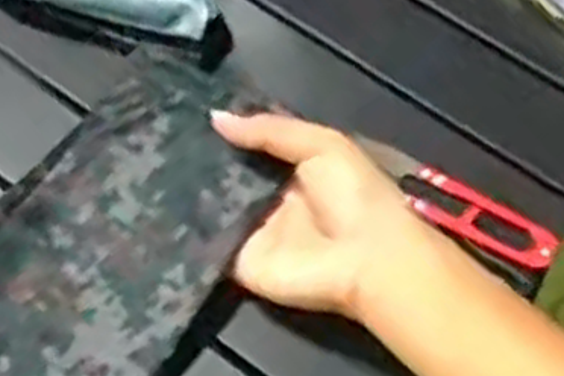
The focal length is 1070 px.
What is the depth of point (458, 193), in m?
0.537
